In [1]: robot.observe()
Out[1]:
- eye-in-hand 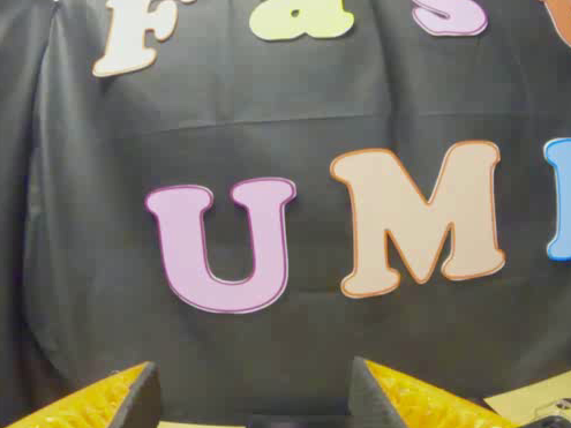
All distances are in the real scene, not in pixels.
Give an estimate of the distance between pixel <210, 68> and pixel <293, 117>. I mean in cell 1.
213 millimetres

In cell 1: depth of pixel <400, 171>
698 millimetres

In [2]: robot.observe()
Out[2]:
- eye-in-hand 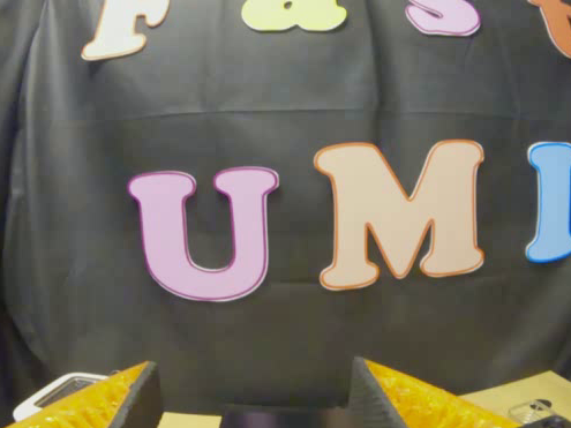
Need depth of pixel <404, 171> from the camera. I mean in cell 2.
708 millimetres

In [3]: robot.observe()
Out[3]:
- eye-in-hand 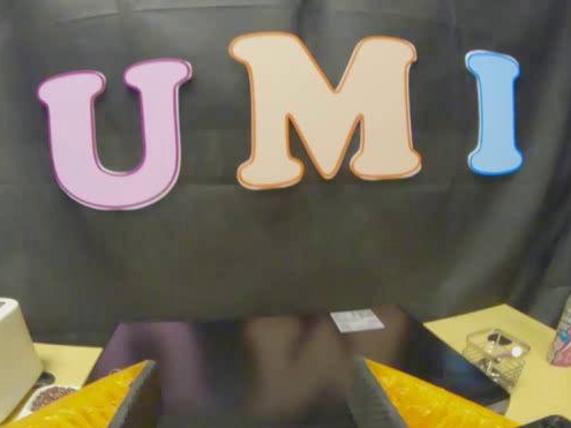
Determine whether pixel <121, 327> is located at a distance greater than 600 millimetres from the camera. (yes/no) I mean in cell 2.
yes

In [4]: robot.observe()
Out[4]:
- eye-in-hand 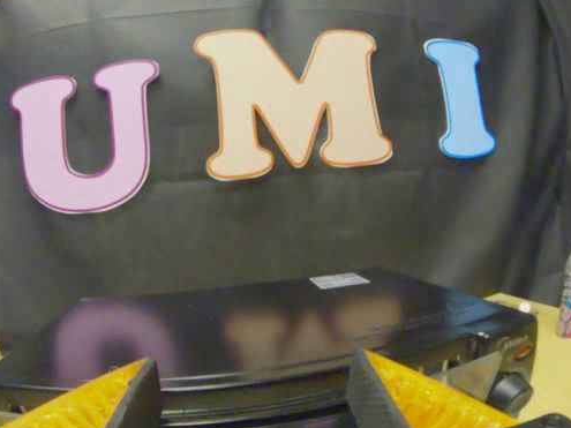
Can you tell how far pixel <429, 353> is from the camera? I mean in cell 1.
701 millimetres

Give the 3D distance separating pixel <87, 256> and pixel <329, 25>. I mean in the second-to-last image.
675 millimetres

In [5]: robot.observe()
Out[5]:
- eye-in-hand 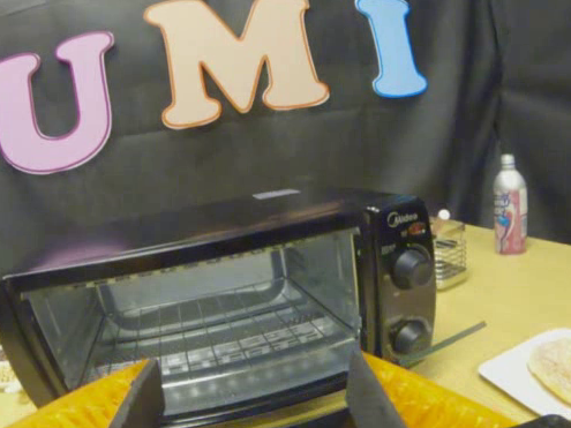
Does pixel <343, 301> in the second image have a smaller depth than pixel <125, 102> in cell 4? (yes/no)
no

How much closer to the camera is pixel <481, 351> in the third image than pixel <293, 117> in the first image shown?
213 millimetres

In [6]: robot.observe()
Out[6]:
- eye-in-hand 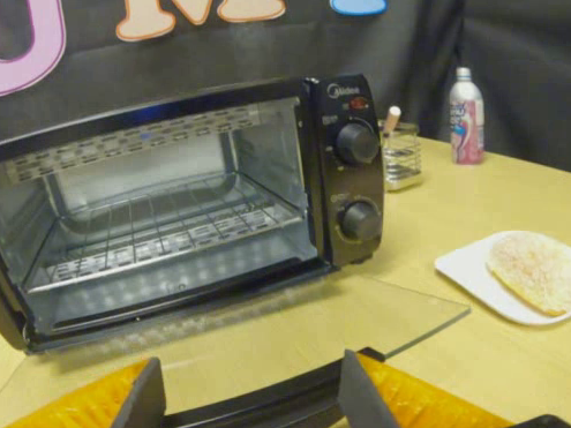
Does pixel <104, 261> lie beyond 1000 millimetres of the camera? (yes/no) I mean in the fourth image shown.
no

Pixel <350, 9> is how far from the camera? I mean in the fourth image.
688 millimetres

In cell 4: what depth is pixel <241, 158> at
653 millimetres

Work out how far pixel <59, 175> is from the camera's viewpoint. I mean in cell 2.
711 millimetres

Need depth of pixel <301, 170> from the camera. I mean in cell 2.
709 millimetres

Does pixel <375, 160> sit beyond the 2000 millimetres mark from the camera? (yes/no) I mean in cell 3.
no

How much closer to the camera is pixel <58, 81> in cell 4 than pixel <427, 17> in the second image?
119 millimetres

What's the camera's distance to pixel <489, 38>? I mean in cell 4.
778 millimetres

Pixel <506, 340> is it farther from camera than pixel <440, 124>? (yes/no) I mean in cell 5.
no

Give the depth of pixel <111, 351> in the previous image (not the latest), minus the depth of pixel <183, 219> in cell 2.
-351 millimetres

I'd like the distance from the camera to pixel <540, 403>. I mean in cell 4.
312 millimetres

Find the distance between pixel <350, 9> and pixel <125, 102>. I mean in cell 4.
511 millimetres

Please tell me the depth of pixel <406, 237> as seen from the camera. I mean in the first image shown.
700 millimetres

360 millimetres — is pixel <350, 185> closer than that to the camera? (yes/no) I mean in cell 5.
no

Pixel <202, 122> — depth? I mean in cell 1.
719 millimetres

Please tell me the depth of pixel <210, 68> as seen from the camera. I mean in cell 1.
718 millimetres

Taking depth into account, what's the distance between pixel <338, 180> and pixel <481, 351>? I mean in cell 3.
422 millimetres

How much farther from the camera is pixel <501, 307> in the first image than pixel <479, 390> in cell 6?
503 millimetres

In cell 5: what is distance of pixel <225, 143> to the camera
740 millimetres

